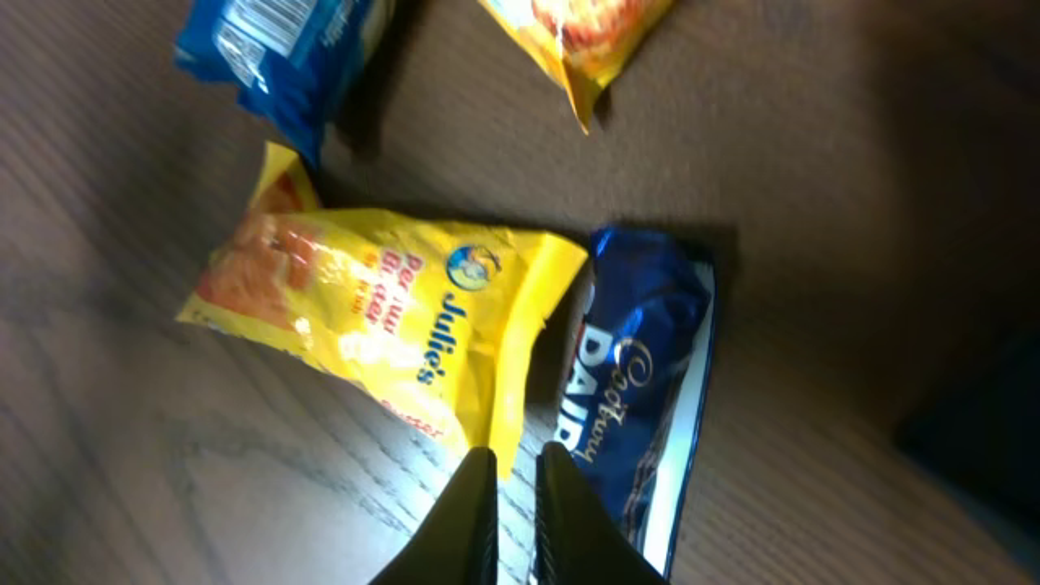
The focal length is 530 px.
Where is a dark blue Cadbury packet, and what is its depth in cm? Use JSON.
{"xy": [647, 298], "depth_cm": 12.2}
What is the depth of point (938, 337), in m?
0.13
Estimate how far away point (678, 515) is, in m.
0.14
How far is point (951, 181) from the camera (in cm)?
12.8
